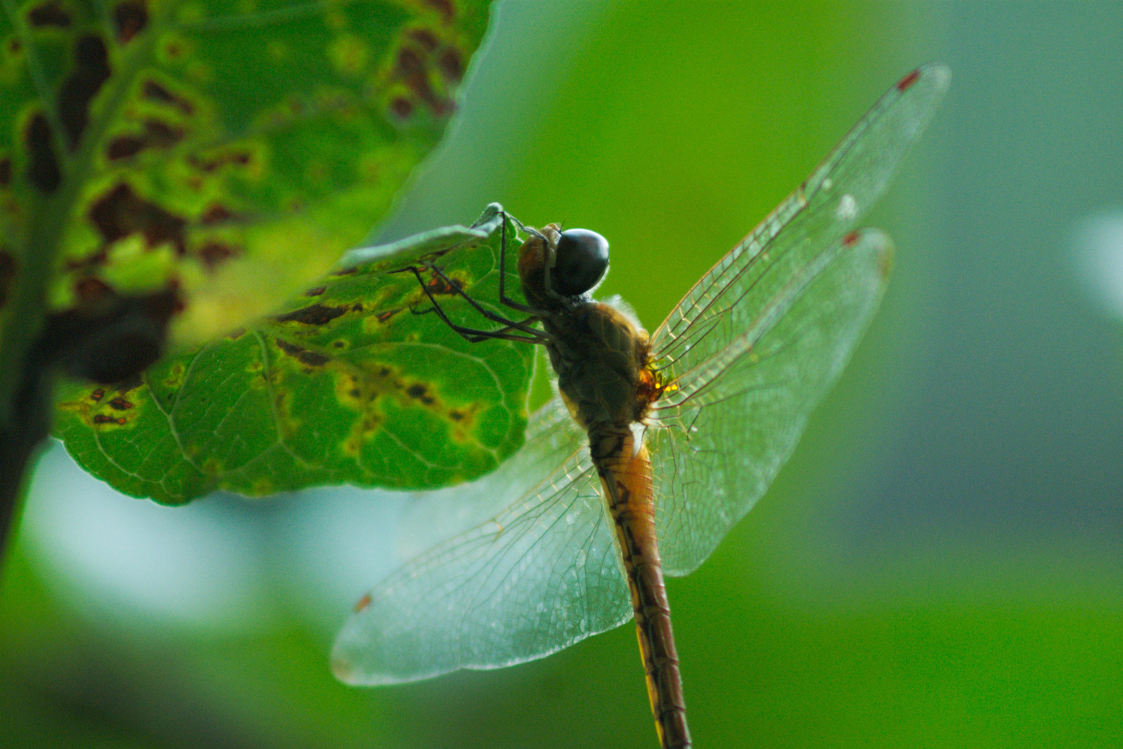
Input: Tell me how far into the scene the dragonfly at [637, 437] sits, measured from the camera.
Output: 4.3 inches
